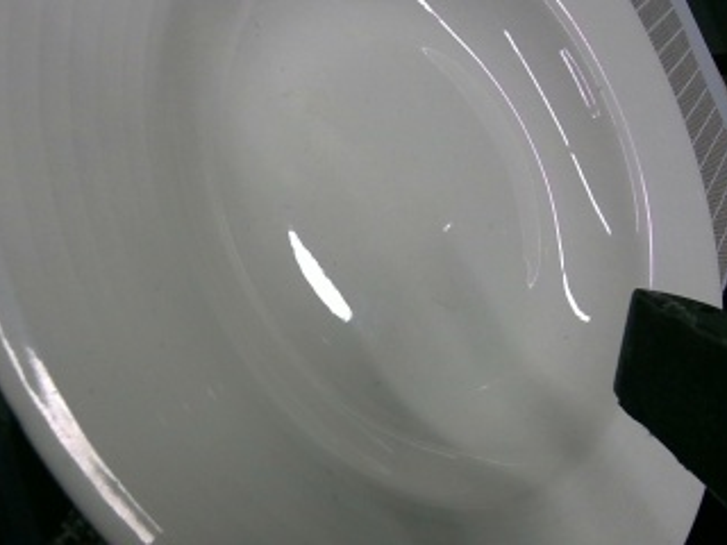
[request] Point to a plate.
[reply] (x=305, y=262)
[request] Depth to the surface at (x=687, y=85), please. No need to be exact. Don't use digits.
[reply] Eleven inches.
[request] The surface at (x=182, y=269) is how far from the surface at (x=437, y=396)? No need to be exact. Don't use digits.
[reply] Three inches.
